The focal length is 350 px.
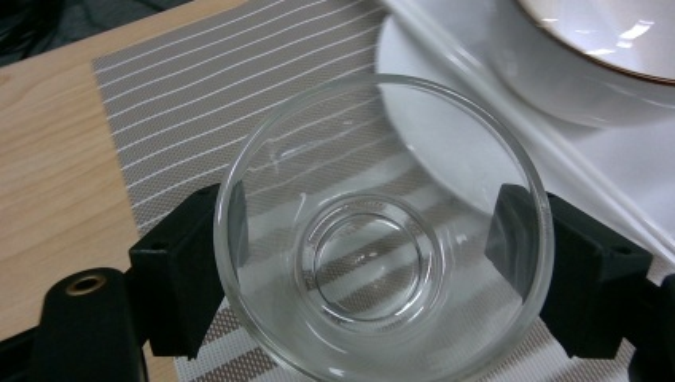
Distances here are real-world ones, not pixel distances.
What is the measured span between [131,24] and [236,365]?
231 mm

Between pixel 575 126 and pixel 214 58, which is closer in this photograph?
pixel 575 126

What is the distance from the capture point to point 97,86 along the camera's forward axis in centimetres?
21.8

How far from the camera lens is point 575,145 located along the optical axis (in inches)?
7.02

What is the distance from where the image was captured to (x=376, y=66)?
20.4cm

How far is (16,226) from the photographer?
18.6cm

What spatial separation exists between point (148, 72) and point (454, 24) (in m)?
0.19

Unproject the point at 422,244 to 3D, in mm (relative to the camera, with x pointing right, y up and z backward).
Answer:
(40, -25, -159)

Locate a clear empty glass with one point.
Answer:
(382, 239)

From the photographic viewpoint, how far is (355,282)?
0.16 meters

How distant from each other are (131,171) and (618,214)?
25.0 centimetres

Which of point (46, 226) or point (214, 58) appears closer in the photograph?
point (46, 226)

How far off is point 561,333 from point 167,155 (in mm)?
197

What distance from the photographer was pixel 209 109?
0.21 meters

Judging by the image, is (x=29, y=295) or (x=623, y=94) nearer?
(x=623, y=94)

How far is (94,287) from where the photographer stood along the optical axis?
63mm

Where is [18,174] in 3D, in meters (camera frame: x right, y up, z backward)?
(-0.183, 0.009, -0.198)

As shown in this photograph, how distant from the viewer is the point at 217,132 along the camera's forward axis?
0.20 metres
